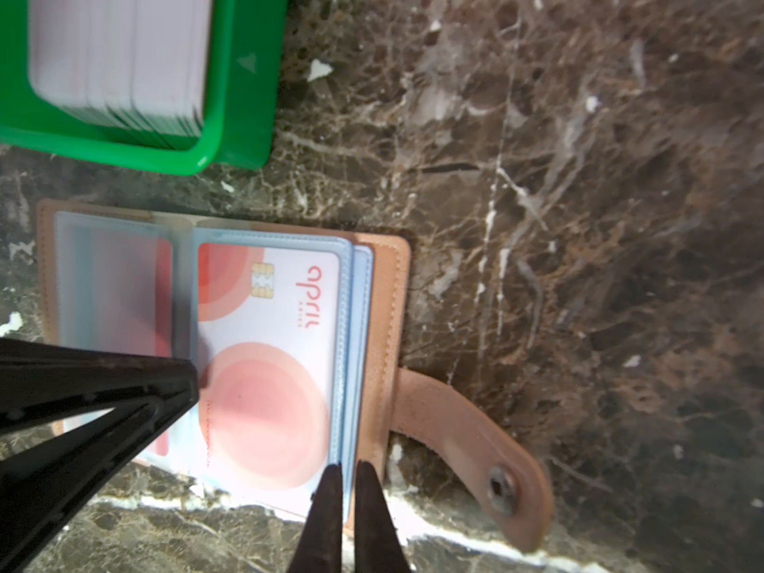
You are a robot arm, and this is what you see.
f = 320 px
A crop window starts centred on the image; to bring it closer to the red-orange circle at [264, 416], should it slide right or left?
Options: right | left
left
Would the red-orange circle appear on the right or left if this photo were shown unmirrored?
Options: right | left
left
